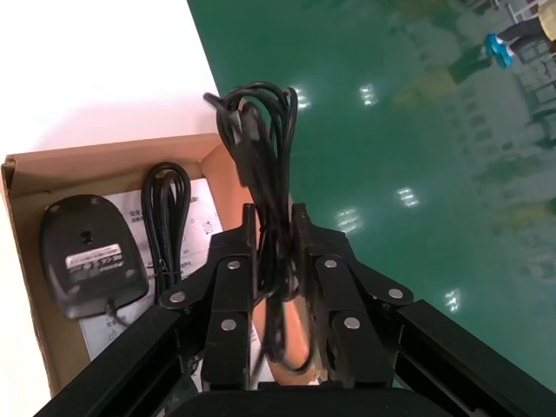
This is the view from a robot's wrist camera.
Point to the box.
21,168

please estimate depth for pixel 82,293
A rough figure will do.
26 centimetres.

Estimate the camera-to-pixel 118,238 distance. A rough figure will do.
28 centimetres.

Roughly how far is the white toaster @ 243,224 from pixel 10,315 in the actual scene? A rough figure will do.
Not in view.

